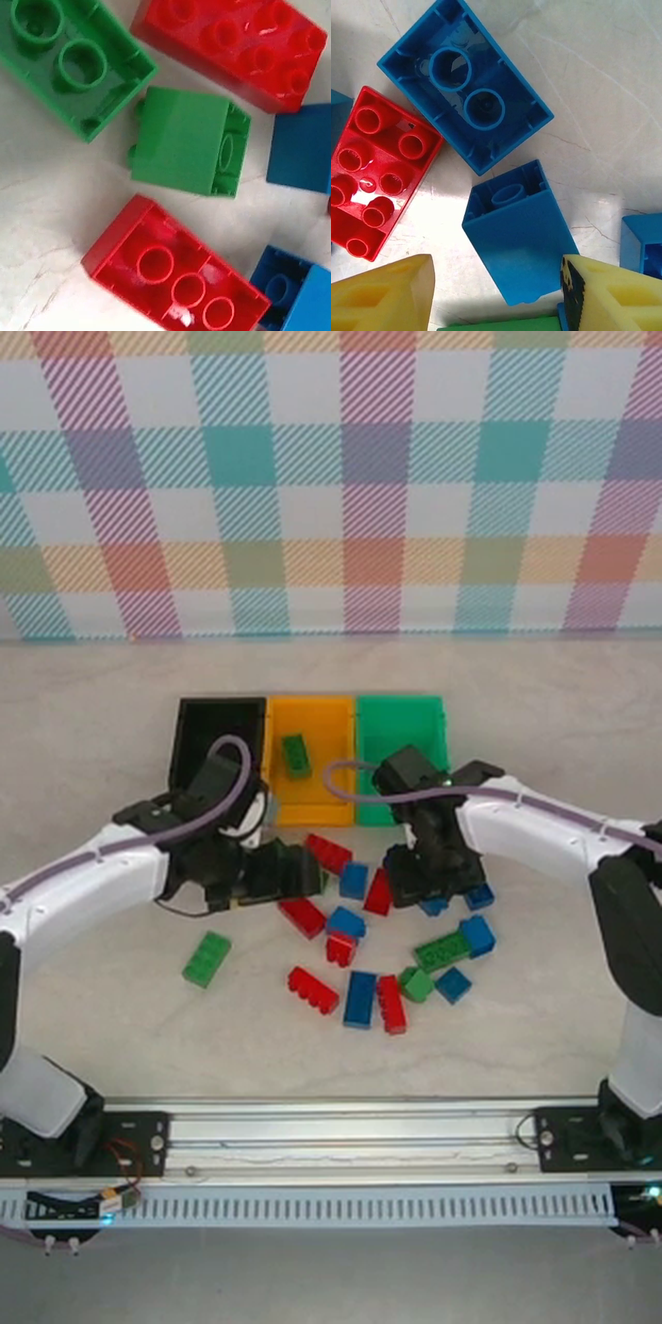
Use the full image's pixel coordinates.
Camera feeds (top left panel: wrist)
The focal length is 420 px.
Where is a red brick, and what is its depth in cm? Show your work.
Location: (179, 278)
Opposite edges: (149, 318), (206, 247)
Span in the image = √((206 - 149)² + (318 - 247)²) = 91 px
True span ≈ 3.1 cm
Distance from the camera = focal length × true span / span in the image = 420 × 3.1 / 91 = 14.3 cm
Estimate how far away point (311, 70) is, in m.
0.154
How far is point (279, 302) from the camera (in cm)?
16.4
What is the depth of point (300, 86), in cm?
15.1
